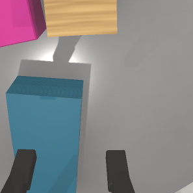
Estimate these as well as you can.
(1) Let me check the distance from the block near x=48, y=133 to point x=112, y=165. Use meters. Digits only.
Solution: 0.067
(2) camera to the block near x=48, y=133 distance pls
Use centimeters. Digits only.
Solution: 16.8
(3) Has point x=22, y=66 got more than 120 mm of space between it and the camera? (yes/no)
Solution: Yes
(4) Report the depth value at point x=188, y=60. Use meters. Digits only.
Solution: 0.171
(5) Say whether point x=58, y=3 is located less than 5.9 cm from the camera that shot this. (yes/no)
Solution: No
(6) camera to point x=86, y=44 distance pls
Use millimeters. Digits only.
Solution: 165
